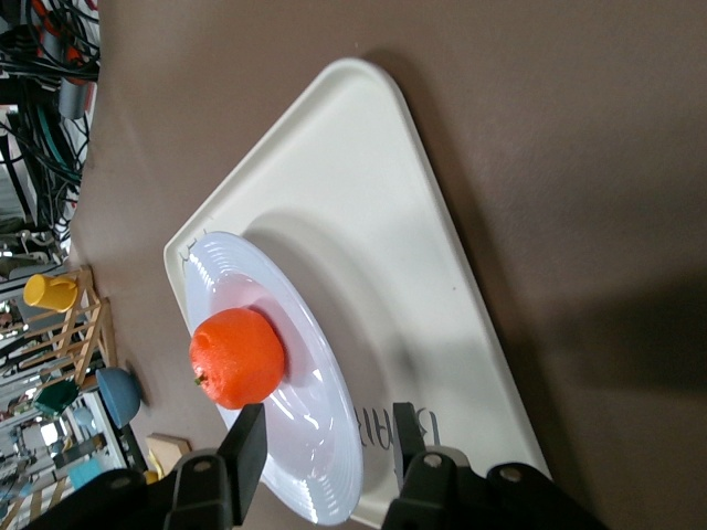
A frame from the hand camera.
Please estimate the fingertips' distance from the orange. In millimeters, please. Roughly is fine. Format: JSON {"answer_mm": 128}
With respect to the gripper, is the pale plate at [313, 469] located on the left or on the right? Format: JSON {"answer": "left"}
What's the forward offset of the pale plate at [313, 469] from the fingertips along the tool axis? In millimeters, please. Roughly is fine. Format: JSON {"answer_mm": 100}
